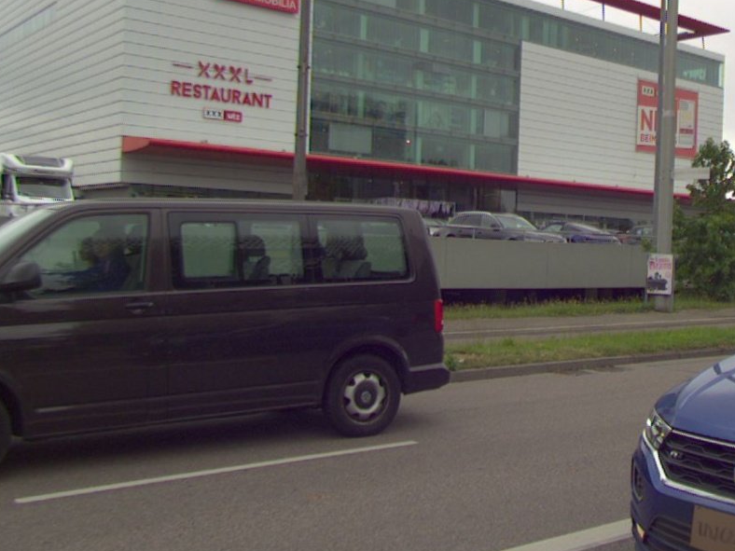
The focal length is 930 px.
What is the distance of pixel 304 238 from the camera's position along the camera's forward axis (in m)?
7.86

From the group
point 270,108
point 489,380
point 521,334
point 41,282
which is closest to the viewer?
point 41,282

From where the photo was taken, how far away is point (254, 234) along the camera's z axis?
26.1 feet

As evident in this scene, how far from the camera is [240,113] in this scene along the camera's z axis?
255 ft

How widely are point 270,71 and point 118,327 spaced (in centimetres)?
7425

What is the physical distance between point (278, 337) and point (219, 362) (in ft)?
1.61

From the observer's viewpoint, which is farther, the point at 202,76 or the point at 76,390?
the point at 202,76

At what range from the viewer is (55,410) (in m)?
6.90

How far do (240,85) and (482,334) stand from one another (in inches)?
2591

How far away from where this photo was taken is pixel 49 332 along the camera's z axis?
6842 mm

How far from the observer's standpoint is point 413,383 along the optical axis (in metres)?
8.21

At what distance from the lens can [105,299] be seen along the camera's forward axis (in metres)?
7.01

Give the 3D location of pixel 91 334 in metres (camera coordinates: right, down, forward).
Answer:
(-1.90, 0.40, 6.96)

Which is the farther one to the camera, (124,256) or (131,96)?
(131,96)

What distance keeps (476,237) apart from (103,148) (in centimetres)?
5700

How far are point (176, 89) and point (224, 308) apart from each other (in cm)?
7022

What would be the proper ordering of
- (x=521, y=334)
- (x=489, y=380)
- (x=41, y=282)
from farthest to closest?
(x=521, y=334) > (x=489, y=380) > (x=41, y=282)

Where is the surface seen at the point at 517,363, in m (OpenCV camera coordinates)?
(1.94, 1.10, 11.86)

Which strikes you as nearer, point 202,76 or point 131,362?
point 131,362

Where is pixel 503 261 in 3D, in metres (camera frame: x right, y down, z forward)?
(3.68, -0.36, 24.71)

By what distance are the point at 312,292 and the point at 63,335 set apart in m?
1.84

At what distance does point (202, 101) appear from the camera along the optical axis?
7599 cm

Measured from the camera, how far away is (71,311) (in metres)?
6.91
